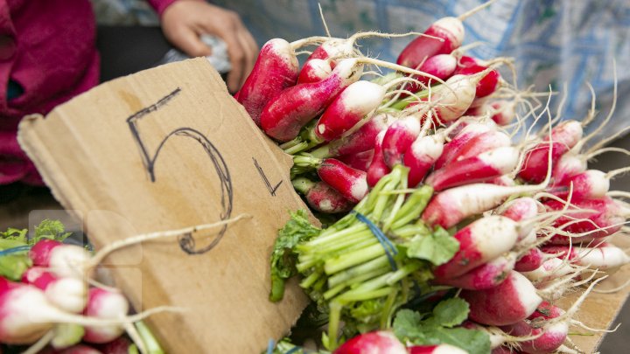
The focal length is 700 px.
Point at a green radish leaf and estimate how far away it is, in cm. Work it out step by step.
Pixel: (288, 252)
Opposite edges: (270, 299), (304, 211)
Size in pixels = sqrt((304 - 270)^2 + (299 - 211)^2) = 94 px
Real size: about 5.2 cm
Depth = focal length * real size / size in pixels = 700 * 5.2 / 94 = 38.7 cm
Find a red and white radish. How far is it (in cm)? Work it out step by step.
Pixel: (306, 101)
Opposite edges: (264, 130), (360, 64)
Size in pixels = sqrt((360 - 264)^2 + (130 - 64)^2) = 116 px
Real size: about 7.2 cm
Depth = focal length * real size / size in pixels = 700 * 7.2 / 116 = 43.4 cm
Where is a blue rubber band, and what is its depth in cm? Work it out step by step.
Pixel: (381, 239)
Opposite edges: (354, 211), (397, 269)
Size in pixels = sqrt((397 - 354)^2 + (269 - 211)^2) = 72 px
Real size: about 3.7 cm
Depth = focal length * real size / size in pixels = 700 * 3.7 / 72 = 36.0 cm
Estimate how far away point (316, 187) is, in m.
0.457
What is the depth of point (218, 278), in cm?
35.4
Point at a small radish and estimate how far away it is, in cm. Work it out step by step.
Pixel: (469, 201)
Opposite edges: (422, 215), (544, 183)
Size in pixels = sqrt((544 - 422)^2 + (215 - 183)^2) = 126 px
Real size: about 6.7 cm
Depth = focal length * real size / size in pixels = 700 * 6.7 / 126 = 37.2 cm
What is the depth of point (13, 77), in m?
0.536
